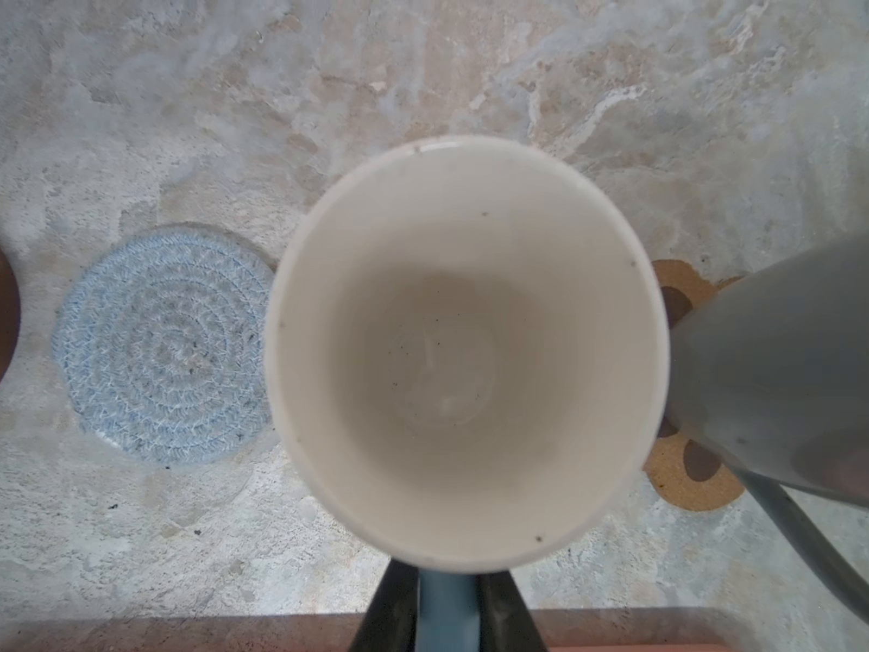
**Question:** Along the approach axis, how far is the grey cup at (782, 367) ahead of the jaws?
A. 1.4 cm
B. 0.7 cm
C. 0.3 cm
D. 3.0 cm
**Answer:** D. 3.0 cm

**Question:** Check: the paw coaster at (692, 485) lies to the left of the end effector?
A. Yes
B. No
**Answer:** B. No

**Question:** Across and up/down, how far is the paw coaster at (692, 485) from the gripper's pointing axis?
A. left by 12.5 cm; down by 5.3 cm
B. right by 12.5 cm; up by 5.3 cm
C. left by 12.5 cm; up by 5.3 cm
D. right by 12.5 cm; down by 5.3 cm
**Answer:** D. right by 12.5 cm; down by 5.3 cm

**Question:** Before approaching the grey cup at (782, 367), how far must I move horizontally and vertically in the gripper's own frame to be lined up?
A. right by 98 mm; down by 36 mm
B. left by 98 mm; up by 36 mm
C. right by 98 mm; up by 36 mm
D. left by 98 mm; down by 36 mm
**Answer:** C. right by 98 mm; up by 36 mm

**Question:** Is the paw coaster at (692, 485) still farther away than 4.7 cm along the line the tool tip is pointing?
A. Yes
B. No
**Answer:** A. Yes

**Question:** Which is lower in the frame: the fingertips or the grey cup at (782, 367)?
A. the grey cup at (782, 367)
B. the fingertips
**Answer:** B. the fingertips

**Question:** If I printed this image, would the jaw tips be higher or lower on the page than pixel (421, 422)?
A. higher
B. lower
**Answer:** B. lower

